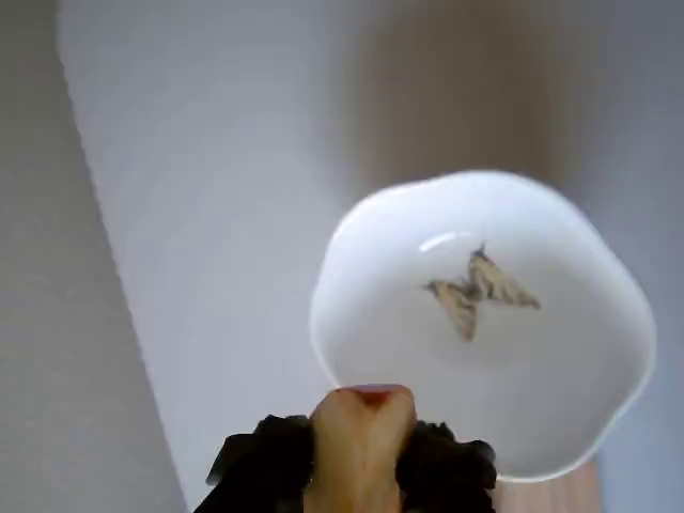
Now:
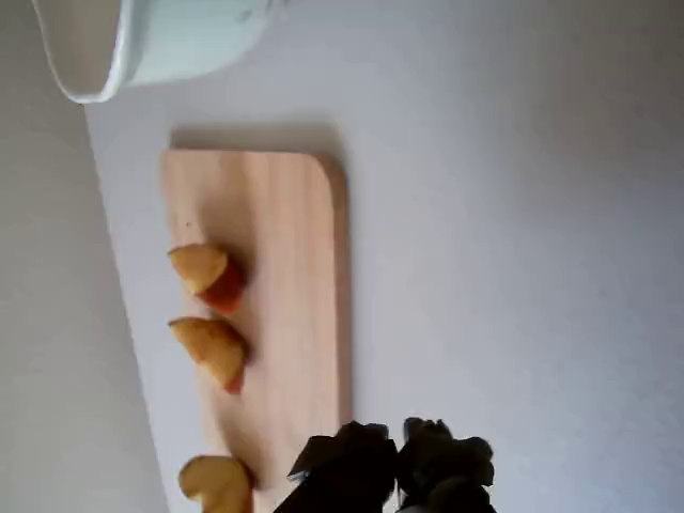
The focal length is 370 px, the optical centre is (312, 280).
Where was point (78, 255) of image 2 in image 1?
[178, 465]
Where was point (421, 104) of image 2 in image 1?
[663, 339]
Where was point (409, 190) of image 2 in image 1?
[658, 386]
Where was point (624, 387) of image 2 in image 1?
out of view
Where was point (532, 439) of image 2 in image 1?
out of view
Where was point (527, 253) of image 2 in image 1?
out of view
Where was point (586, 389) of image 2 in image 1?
out of view
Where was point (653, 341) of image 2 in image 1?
out of view
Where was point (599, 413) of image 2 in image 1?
out of view
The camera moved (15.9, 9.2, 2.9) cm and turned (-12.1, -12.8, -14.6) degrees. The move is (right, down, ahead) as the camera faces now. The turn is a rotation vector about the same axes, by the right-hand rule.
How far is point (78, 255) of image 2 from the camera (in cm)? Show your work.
In image 1: (178, 465)
Lens distortion: small
Corrected for the turn = (178, 465) rotated by (12.1, 12.8, 14.6) degrees = (244, 344)
Shift in x = 244 - 78 = 166 px
Pixels from centre = 244 - 312 = -68 px
Depth = (focal length * move right - pixels from centre * move ahead) / shift = (370 * 15.9 - (-68) * 2.9) / 166 = (5883 - (-197.2)) / 166 = 6080.2 / 166 = 36.6 cm
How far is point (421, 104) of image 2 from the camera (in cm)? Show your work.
In image 1: (663, 339)
Lens distortion: small
Corrected for the turn = (663, 339) rotated by (12.1, 12.8, 14.6) degrees = (816, 385)
Shift in x = 816 - 421 = 395 px
Pixels from centre = 816 - 312 = 504 px
Depth = (focal length * move right - pixels from centre * move ahead) / shift = (370 * 15.9 - 504 * 2.9) / 395 = (5883 - 1461.6) / 395 = 4421.4 / 395 = 11.2 cm
